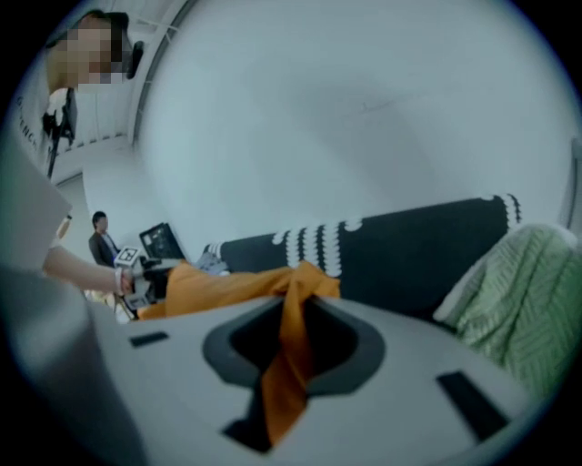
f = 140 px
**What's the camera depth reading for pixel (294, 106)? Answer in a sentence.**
Pixel (294, 106) has a depth from the camera of 33.2 cm.

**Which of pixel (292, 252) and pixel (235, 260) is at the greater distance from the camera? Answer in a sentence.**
Of pixel (292, 252) and pixel (235, 260), the one farther from the camera is pixel (235, 260).

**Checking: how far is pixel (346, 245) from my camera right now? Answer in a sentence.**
The scene depth at pixel (346, 245) is 35.7 cm.

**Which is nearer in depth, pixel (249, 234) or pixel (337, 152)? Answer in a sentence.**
Between pixel (249, 234) and pixel (337, 152), the one more in the foreground is pixel (337, 152).

